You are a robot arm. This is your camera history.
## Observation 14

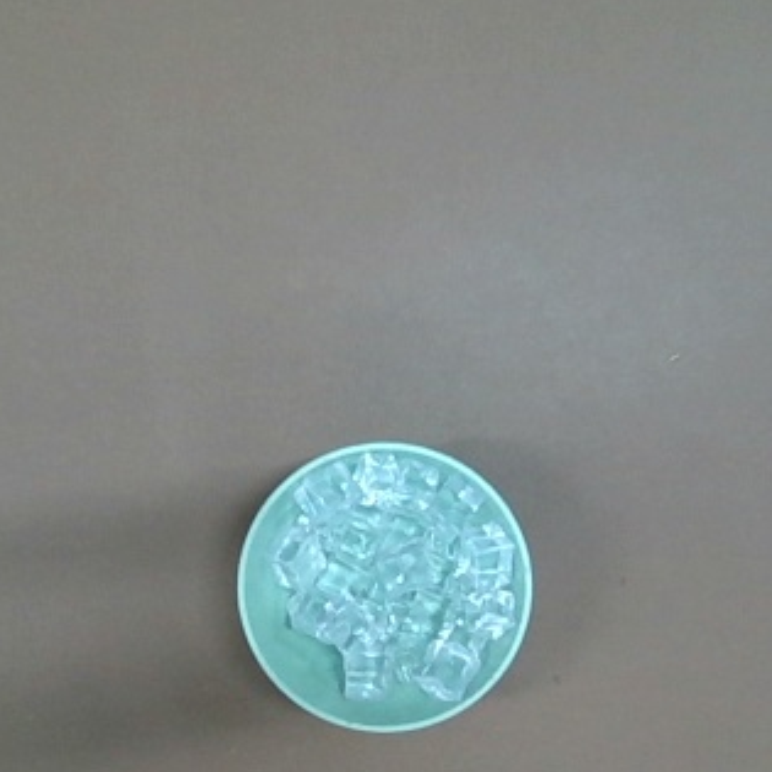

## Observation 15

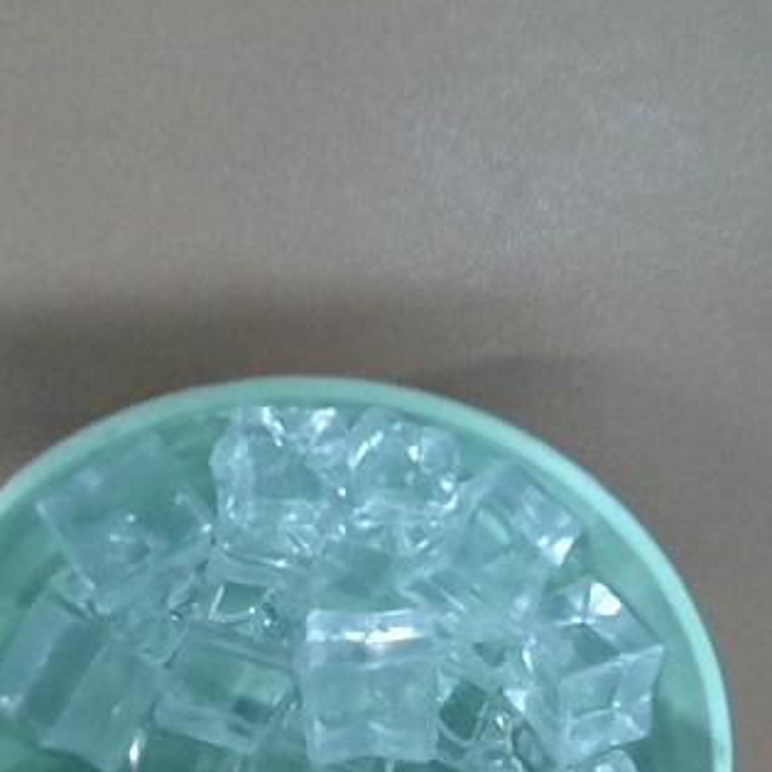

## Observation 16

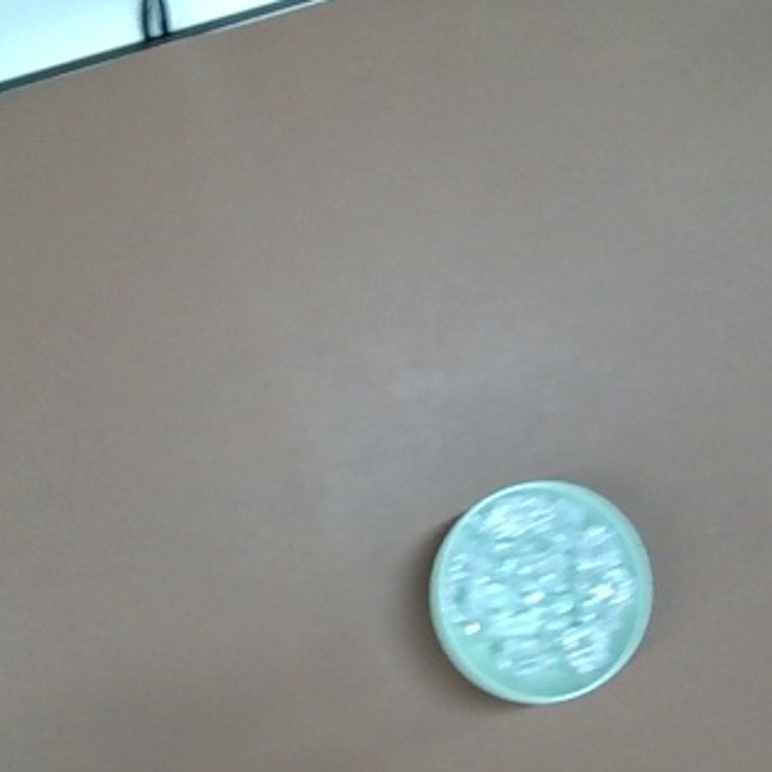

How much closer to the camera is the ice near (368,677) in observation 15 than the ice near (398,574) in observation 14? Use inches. 11.2 inches
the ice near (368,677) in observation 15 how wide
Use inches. 0.9 inches
